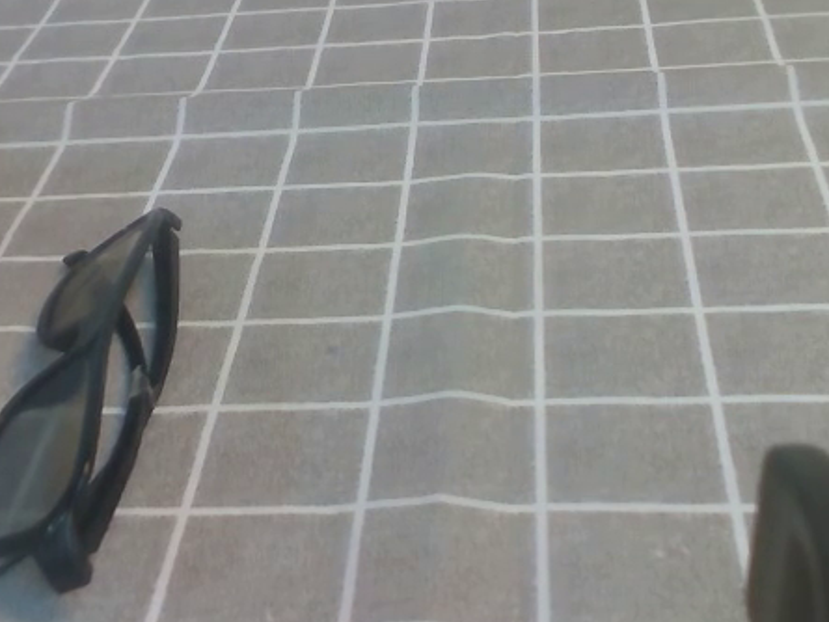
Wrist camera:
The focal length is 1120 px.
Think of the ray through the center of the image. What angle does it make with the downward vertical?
51 degrees
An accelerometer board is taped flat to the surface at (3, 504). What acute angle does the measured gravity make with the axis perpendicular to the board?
15 degrees
